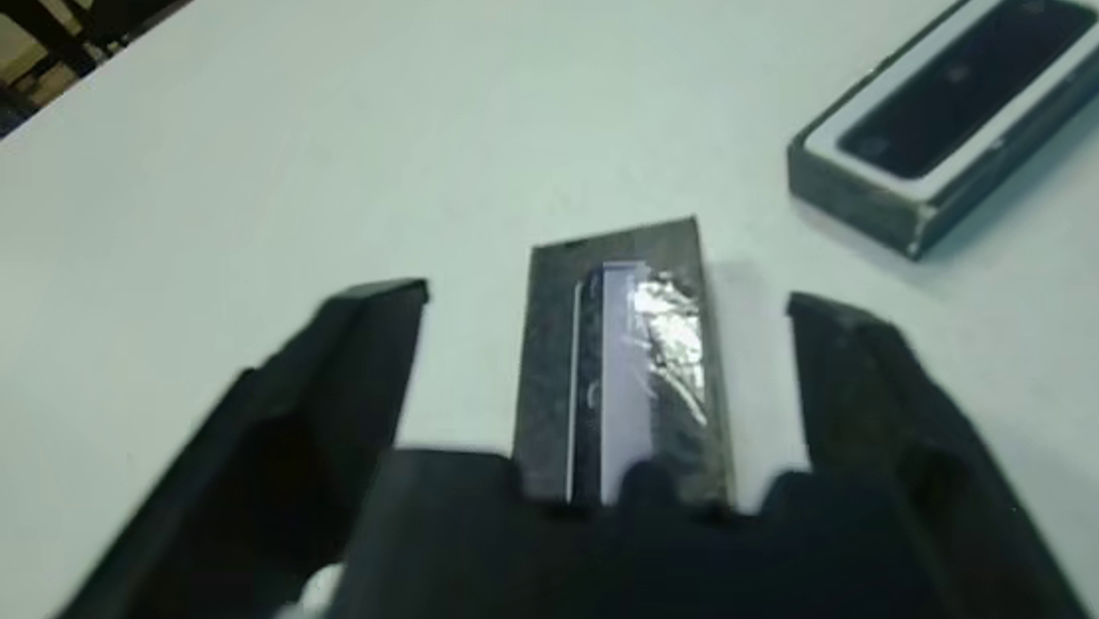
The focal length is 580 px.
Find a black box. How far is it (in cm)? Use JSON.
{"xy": [905, 191], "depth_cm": 16.0}
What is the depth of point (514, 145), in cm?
25.7
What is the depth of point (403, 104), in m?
0.302
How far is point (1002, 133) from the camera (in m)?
0.159
